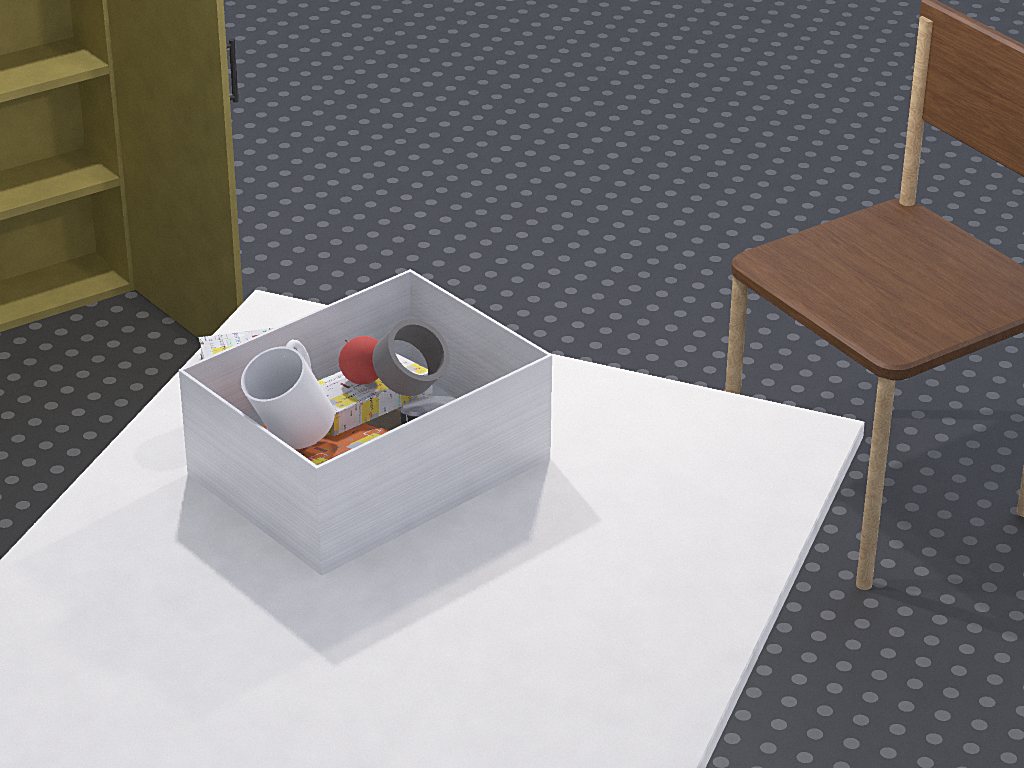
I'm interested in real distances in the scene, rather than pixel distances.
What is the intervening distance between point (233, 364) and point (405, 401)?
0.788 feet

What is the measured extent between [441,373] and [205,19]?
1327mm

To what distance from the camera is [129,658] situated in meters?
2.904

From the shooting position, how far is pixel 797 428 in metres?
3.331

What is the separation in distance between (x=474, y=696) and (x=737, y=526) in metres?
0.488

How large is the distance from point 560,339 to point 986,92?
1094mm

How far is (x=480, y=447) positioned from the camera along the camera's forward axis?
124.11 inches

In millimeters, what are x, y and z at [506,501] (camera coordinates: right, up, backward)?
(-7, -159, -3181)

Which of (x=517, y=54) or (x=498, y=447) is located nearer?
(x=498, y=447)

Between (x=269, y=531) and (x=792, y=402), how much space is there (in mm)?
1669

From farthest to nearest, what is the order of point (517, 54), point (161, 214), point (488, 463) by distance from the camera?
point (517, 54), point (161, 214), point (488, 463)

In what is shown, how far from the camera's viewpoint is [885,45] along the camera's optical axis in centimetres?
587.0

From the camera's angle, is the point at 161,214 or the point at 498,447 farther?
the point at 161,214

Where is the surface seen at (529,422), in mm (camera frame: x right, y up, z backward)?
(24, -52, -3201)

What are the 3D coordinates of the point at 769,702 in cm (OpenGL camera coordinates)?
(41.6, -51.4, -380.3)

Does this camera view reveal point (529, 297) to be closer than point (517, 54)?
Yes

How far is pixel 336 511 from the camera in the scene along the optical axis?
3010 millimetres

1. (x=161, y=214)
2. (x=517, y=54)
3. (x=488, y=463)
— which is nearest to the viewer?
(x=488, y=463)

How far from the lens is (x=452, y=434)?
3.101m

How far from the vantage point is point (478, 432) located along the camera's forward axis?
3.136 metres

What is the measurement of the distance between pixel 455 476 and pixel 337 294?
1763 mm

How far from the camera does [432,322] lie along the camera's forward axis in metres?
3.359

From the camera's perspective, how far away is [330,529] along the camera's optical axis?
9.898 feet
